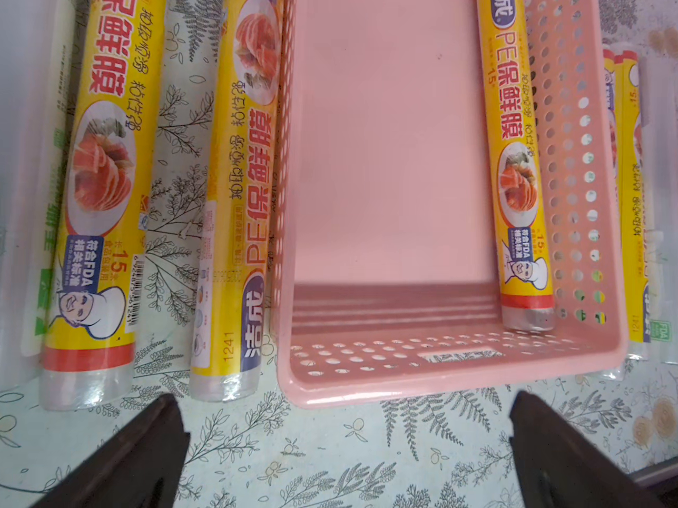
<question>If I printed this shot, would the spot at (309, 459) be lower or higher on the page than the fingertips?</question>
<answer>Lower.</answer>
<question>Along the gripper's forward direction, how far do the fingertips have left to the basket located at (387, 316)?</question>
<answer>14.3 cm.</answer>
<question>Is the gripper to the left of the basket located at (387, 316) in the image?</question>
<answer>Yes.</answer>
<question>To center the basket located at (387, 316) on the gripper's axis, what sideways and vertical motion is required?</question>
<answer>Right 2.6 cm / down 10.5 cm.</answer>
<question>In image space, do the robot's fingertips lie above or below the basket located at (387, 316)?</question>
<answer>Below.</answer>
